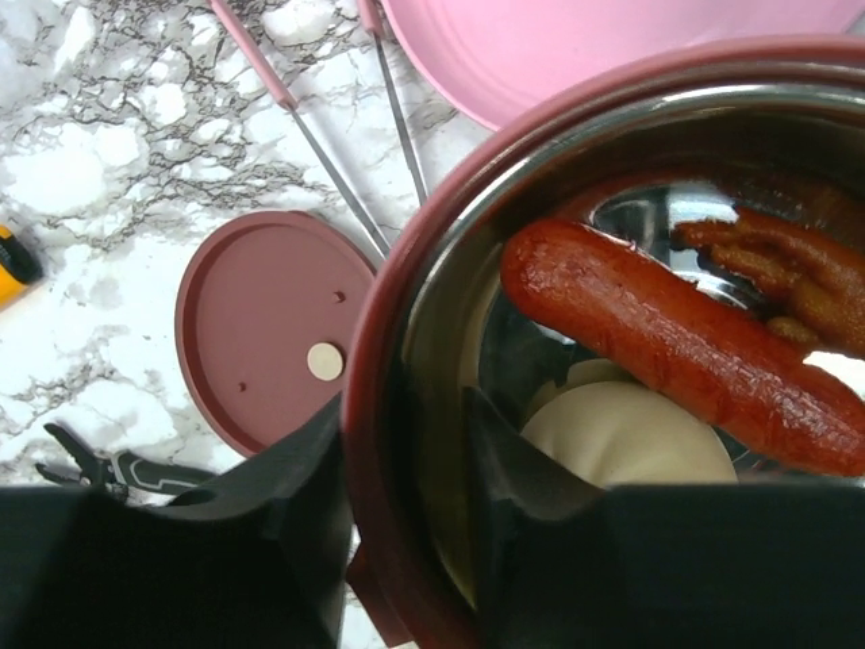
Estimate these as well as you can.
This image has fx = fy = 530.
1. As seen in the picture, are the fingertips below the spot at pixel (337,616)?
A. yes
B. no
B.
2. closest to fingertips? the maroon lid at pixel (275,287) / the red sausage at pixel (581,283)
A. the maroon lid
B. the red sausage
B.
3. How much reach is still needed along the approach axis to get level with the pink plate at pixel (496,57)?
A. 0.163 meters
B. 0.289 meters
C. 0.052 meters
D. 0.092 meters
A.
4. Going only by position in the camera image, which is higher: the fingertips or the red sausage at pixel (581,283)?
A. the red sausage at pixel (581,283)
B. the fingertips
A.
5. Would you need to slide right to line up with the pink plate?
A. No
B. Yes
B.
